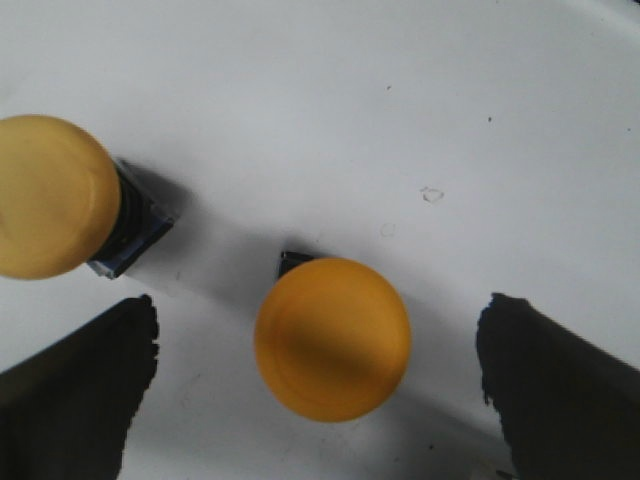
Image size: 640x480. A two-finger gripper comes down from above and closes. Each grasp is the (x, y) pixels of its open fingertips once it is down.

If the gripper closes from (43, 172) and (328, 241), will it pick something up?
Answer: No

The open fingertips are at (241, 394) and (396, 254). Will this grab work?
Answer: Yes

